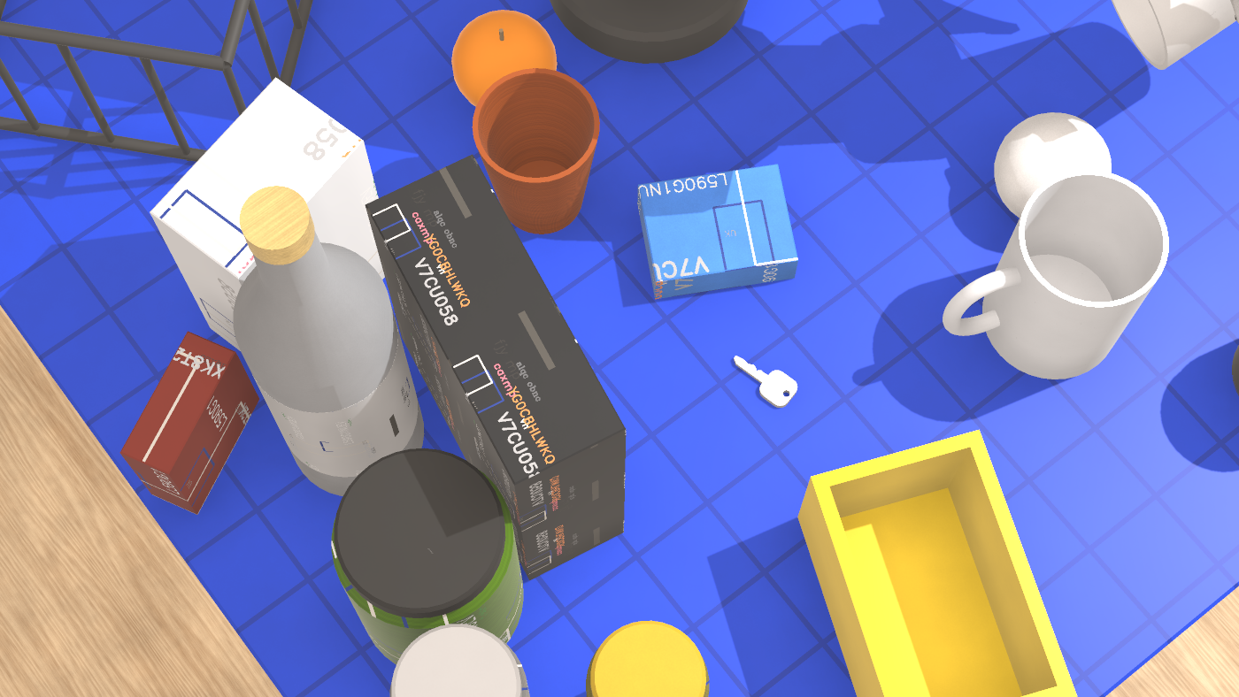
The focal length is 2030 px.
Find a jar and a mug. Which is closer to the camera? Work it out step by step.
Jar: at (427, 549), depth ≈ 97.7 cm
Mug: at (1080, 257), depth ≈ 117.9 cm
Comparison: 97.7 < 117.9
Closer to the camera: jar
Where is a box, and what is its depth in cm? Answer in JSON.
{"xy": [503, 363], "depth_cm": 96.6}
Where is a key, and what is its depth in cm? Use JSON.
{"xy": [771, 383], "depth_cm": 115.8}
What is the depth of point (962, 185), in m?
1.206
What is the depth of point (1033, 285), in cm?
107.2
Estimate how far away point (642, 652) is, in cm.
97.5
